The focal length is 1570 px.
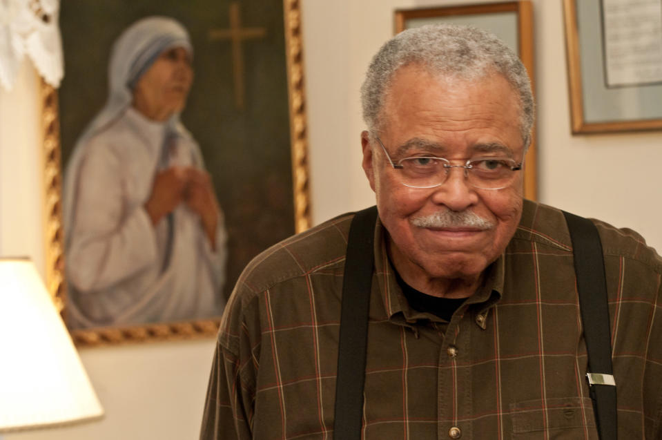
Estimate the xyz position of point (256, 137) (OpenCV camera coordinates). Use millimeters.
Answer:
(-214, -235, 4503)

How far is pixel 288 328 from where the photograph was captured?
2755 millimetres

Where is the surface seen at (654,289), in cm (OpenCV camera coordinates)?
(57, 12, 274)

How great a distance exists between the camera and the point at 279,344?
275 cm

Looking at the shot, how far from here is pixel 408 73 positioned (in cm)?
250

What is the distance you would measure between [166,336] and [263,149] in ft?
1.97

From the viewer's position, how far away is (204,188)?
4.49m

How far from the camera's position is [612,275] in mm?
2726

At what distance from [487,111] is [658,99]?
164 cm

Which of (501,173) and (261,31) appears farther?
(261,31)

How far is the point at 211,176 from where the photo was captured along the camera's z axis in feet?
14.7

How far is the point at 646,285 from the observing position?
273cm

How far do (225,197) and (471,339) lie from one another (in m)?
1.96

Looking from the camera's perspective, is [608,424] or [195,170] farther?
[195,170]

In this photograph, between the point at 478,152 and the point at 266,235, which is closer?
the point at 478,152

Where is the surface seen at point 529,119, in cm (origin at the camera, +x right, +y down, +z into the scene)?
(32, -16, 258)

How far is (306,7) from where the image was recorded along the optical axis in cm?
453

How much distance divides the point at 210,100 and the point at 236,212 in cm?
33

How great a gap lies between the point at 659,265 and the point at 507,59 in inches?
21.2

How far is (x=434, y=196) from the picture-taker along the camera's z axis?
96.7 inches

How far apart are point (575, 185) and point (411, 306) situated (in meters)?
1.59
